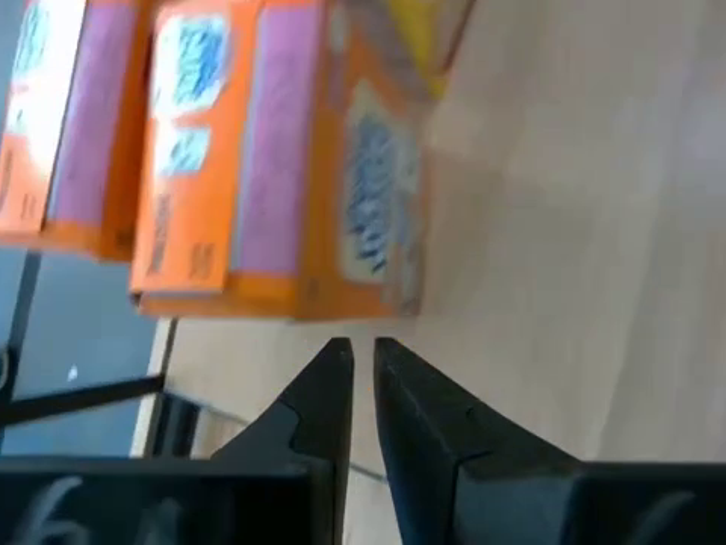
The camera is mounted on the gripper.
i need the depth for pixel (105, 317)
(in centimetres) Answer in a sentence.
In this image, the depth of pixel (105, 317) is roughly 133.9 centimetres.
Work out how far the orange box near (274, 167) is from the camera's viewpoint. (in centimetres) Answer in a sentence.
From the lens, the orange box near (274, 167) is about 9.5 centimetres away.
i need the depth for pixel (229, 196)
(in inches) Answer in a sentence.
The estimated depth of pixel (229, 196) from the camera is 3.8 inches.
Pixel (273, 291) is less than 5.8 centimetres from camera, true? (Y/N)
N
